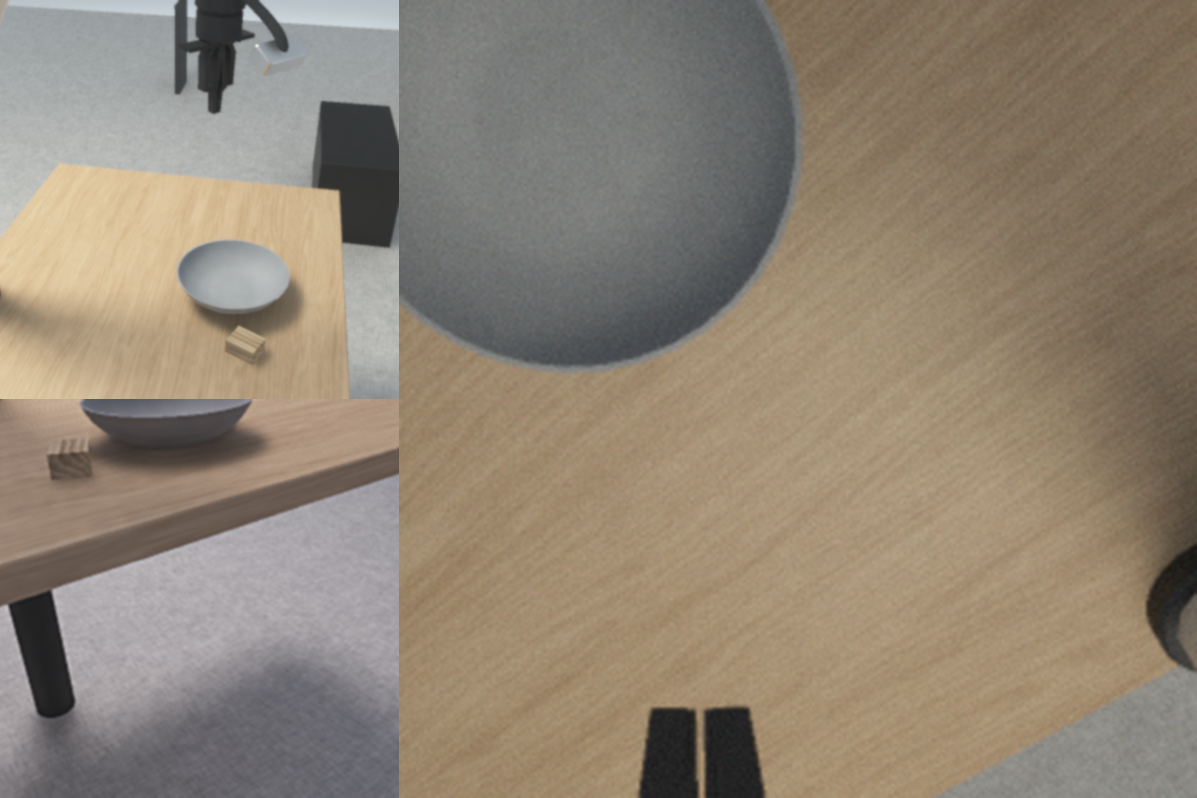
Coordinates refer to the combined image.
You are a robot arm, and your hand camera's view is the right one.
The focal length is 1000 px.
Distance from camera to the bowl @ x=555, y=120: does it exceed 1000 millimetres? nope
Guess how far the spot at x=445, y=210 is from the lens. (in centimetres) about 42.7 centimetres
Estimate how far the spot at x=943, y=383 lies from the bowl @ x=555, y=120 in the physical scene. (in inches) about 8.7 inches
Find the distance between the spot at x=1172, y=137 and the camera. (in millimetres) about 460 millimetres
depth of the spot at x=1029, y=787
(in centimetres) about 164.5 centimetres
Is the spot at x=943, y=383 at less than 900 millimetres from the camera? yep
